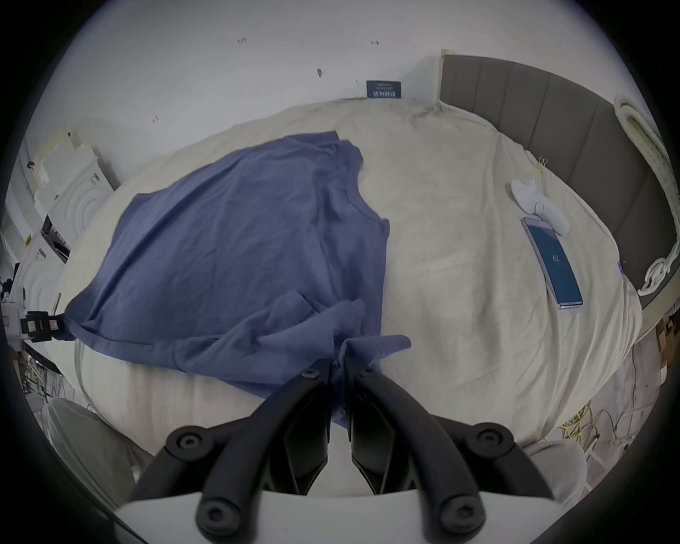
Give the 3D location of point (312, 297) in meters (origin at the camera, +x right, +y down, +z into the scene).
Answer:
(-0.026, 0.023, 0.180)

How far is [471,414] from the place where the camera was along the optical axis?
11.6cm

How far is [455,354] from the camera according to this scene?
14.7 centimetres

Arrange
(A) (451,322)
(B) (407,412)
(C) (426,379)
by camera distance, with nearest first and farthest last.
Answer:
(B) (407,412)
(C) (426,379)
(A) (451,322)

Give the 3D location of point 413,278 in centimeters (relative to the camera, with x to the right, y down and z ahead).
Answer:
(7.2, 0.6, 19.1)

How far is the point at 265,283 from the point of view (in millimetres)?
198

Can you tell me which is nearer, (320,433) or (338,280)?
(320,433)

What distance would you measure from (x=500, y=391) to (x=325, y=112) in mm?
843

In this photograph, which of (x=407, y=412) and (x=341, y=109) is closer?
(x=407, y=412)

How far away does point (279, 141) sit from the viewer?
1.183ft

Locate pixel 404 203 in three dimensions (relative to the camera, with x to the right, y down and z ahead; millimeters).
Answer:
(86, -93, 250)

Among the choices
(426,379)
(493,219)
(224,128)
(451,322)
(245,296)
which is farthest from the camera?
(224,128)

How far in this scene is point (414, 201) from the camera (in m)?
0.251

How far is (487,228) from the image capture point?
0.217 metres

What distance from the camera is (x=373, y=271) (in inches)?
7.51

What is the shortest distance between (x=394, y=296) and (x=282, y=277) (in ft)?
0.369

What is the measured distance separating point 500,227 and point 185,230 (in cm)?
47.6

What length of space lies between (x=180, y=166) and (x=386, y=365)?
816 millimetres

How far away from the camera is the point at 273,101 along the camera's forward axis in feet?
2.402

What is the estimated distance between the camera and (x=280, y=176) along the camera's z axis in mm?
291

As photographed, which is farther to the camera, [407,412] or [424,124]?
[424,124]

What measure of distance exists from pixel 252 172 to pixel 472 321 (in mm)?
388

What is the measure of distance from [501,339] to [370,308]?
0.133 m
